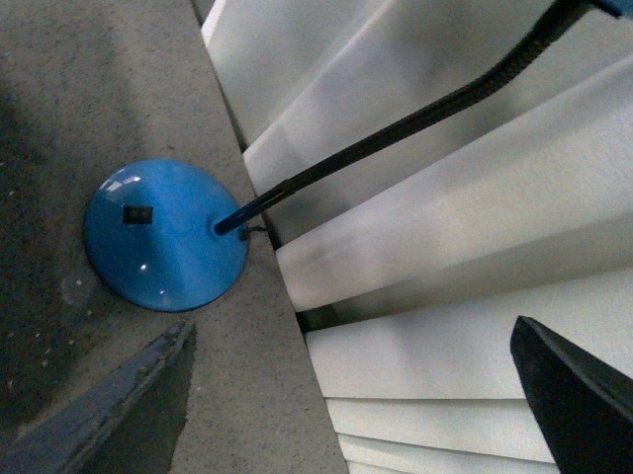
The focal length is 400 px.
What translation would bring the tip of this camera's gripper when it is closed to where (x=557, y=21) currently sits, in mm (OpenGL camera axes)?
(79, 103, -41)

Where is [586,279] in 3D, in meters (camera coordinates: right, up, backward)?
(0.155, -0.022, -0.225)

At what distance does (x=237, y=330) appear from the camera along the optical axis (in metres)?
0.369

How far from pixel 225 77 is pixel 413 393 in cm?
39.5

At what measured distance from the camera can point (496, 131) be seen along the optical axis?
0.232 metres

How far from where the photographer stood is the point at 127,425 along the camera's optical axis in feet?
0.215

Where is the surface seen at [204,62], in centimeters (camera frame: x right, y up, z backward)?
(-12.8, 20.3, -44.4)

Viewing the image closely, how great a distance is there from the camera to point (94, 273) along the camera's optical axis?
30.9 cm

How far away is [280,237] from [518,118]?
0.916 ft

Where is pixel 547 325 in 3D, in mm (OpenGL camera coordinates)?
(130, -47, -220)

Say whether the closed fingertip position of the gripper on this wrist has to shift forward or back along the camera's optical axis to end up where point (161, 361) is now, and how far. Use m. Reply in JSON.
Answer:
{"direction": "back", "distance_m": 0.023}

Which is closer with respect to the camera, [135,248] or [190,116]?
[135,248]

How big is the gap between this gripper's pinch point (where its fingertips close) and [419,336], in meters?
0.211

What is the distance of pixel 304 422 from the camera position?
0.380 meters

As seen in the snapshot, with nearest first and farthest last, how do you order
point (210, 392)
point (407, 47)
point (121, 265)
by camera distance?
point (407, 47) → point (121, 265) → point (210, 392)

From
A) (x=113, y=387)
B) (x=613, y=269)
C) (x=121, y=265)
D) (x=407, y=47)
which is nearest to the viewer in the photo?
(x=113, y=387)

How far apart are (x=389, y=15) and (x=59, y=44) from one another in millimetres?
296

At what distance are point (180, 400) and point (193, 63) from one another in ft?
1.417

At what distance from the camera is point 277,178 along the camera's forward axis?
0.409 metres

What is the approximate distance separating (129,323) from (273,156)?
0.202m

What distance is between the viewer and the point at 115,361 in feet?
0.981

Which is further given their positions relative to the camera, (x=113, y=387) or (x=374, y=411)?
(x=374, y=411)

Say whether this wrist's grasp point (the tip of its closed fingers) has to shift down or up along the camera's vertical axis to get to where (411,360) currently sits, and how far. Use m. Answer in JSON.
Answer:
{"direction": "down", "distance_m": 0.067}

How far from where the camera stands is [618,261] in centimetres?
21.6

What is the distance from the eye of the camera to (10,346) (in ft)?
0.866

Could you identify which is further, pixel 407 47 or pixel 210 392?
pixel 210 392

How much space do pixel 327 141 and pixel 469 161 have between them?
14.1 cm
